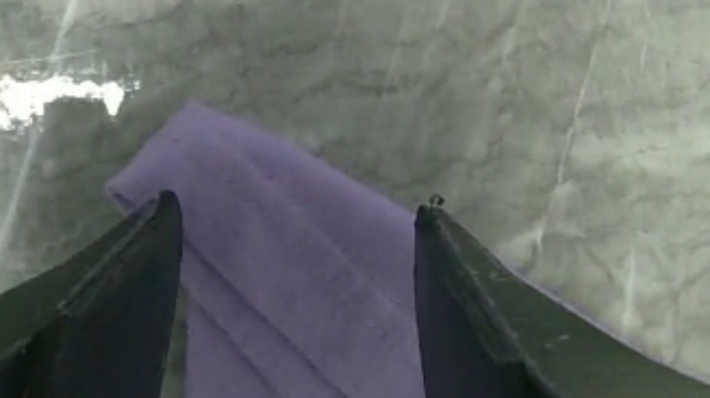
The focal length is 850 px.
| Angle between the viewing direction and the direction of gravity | 15 deg |
